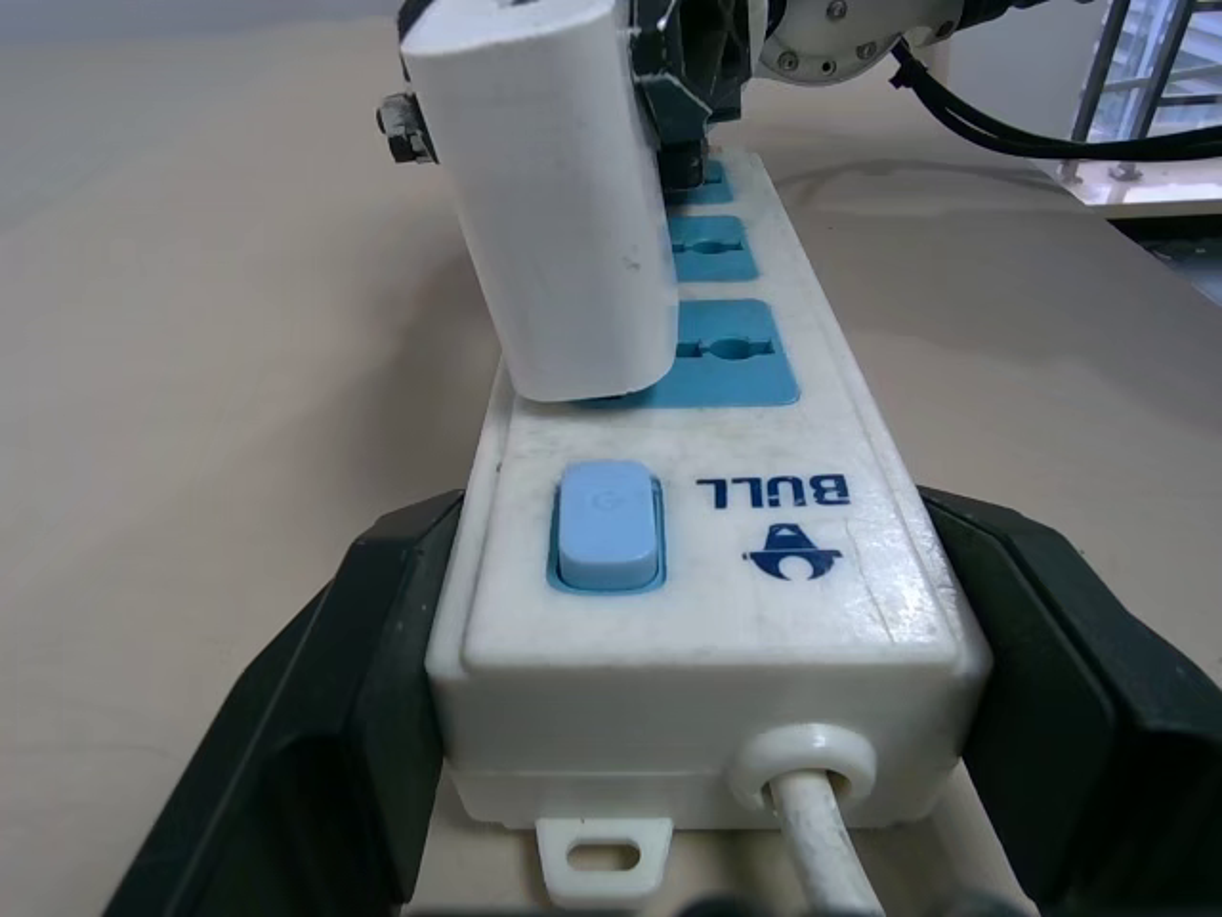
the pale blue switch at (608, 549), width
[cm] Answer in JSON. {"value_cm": 1.1}
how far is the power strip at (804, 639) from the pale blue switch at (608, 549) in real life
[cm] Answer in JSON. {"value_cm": 2.2}
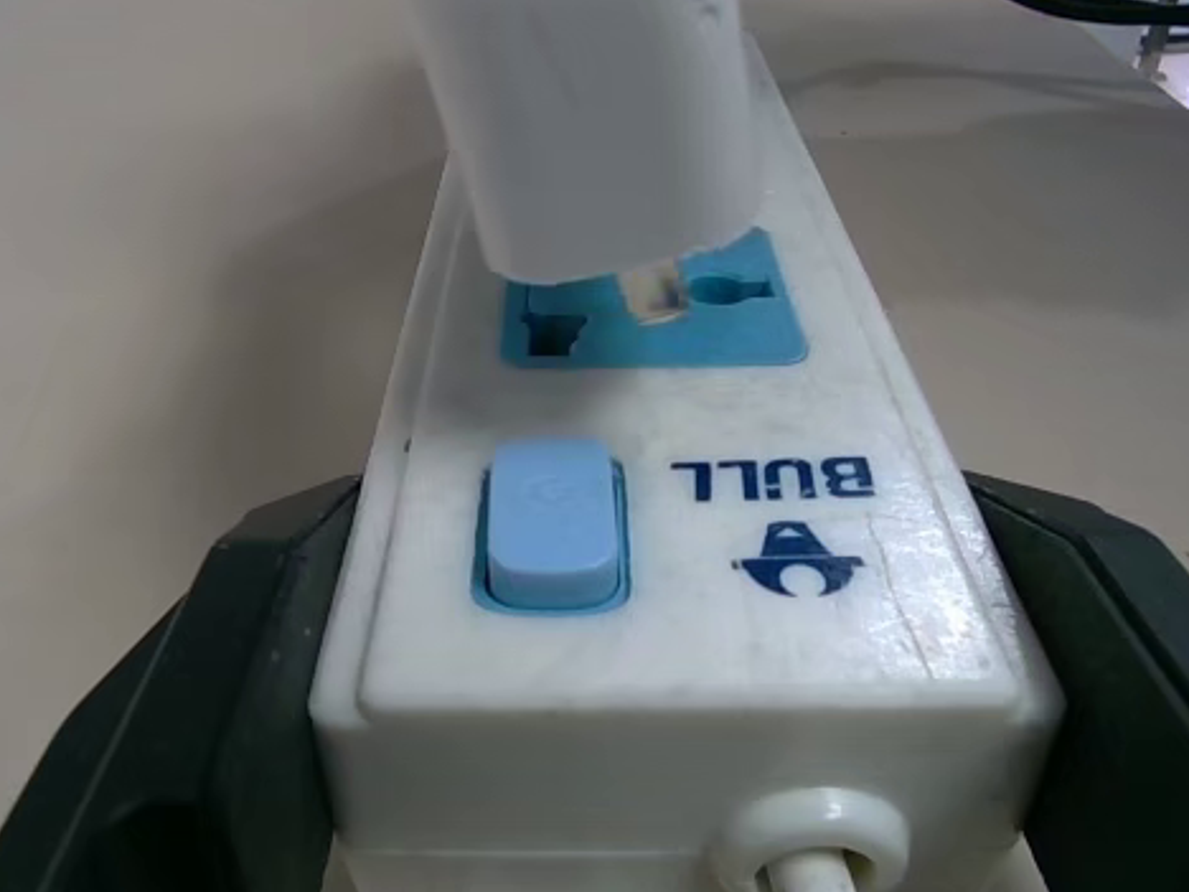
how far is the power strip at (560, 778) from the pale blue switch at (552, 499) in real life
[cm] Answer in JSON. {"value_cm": 2.3}
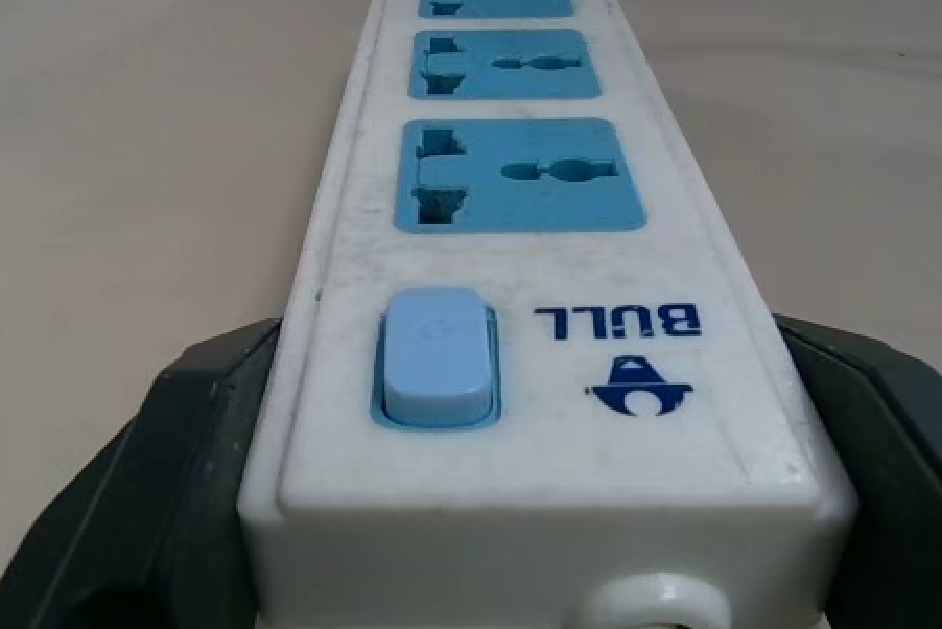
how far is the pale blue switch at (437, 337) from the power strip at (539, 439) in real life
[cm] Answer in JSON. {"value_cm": 1.4}
